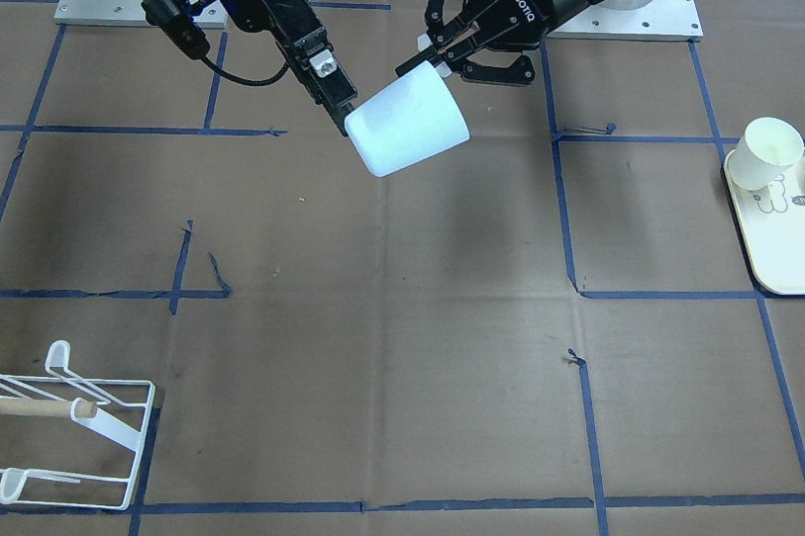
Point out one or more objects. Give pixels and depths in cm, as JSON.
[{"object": "white wire cup rack", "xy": [53, 438], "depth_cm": 74.9}]
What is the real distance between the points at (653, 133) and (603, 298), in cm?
27.3
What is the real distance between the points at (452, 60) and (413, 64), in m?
0.033
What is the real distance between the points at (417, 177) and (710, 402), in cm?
45.6
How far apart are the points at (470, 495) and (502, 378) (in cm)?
13.4
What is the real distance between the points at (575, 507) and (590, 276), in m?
0.274
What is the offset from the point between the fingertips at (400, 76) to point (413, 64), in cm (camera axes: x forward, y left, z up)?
-0.6, -1.1, 0.9
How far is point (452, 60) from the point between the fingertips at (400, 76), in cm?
4.6
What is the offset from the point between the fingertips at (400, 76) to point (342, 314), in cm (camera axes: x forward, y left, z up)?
26.3, 8.5, -24.5
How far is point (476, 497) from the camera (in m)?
0.742
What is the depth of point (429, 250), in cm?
88.6
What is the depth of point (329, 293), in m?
0.852
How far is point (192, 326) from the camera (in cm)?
82.5
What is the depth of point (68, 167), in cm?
91.9
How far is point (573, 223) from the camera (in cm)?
91.3
